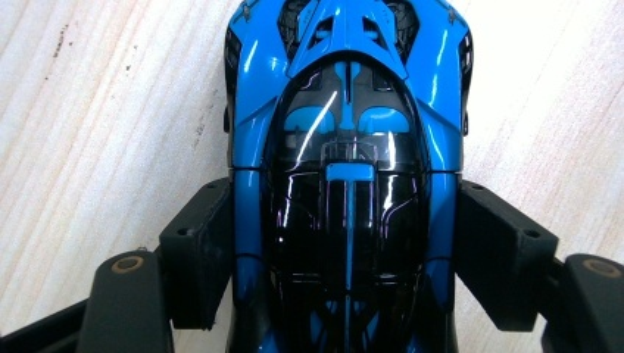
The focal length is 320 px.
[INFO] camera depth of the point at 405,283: 73 mm
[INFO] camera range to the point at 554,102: 107 mm
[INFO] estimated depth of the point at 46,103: 115 mm
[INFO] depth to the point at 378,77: 74 mm
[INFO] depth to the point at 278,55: 76 mm
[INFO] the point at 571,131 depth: 107 mm
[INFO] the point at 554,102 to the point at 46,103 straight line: 179 mm
